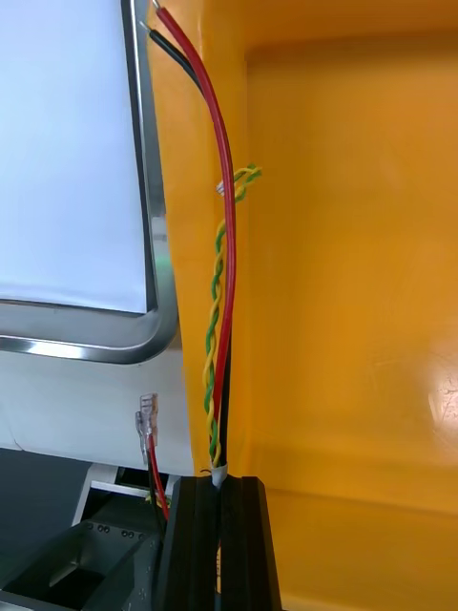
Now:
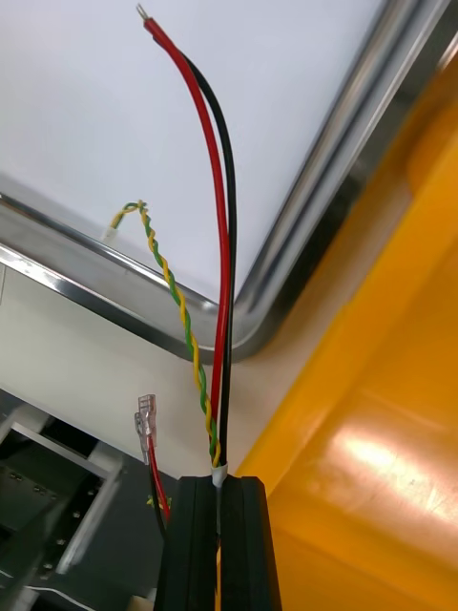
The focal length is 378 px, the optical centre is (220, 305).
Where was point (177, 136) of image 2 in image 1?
[33, 180]
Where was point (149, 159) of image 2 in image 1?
[24, 210]
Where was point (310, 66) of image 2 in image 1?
[93, 70]
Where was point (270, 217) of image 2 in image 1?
[136, 211]
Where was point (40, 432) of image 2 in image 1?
[116, 483]
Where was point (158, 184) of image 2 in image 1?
[41, 227]
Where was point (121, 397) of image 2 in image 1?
[116, 421]
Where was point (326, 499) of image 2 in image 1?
[334, 448]
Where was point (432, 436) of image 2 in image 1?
[394, 347]
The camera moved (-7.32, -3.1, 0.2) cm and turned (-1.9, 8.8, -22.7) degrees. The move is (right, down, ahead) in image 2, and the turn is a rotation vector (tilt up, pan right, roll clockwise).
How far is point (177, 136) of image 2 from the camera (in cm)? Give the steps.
Match in image 1: (33, 180)
Lens distortion: small
With the camera's turn undone = (33, 180) rotated by (1.9, -8.8, 22.7) degrees = (27, 74)
Shift in x = 27 - 177 = -150 px
Pixels from centre = 27 - 220 = -193 px
Depth = (focal length × move right - pixels from centre × move ahead) / shift = (378 × (-7.32) - (-193) × 0.2) / (-150) = (-2766.96 - (-38.6)) / (-150) = -2728.36 / (-150) = 18.2 cm
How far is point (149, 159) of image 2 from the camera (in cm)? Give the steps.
Match in image 1: (24, 210)
Lens distortion: small
With the camera's turn undone = (24, 210) rotated by (1.9, -8.8, 22.7) degrees = (4, 100)
Shift in x = 4 - 149 = -145 px
Pixels from centre = 4 - 220 = -216 px
Depth = (focal length × move right - pixels from centre × move ahead) / shift = (378 × (-7.32) - (-216) × 0.2) / (-145) = (-2766.96 - (-43.2)) / (-145) = -2723.76 / (-145) = 18.8 cm
